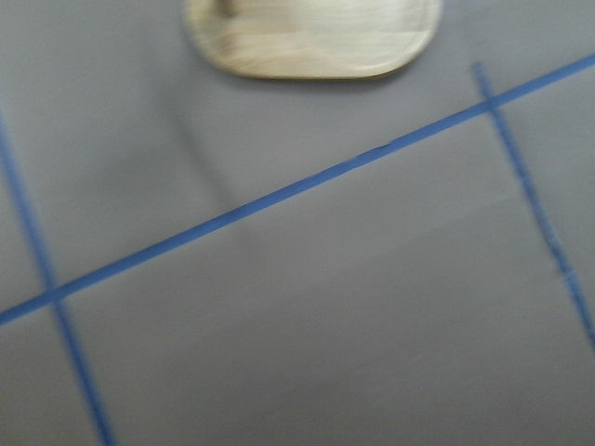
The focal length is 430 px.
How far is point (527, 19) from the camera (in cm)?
39.0
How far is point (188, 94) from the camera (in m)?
0.373
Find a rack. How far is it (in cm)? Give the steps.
Position in the image: (316, 38)
Endpoints: (191, 39), (430, 39)
Span in pixels = 430 − 191 = 239 px
Physical span ≈ 21.0 cm
Depth = focal length × physical span / span in pixels = 430 × 21.0 / 239 = 37.8 cm
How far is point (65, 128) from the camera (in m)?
0.366
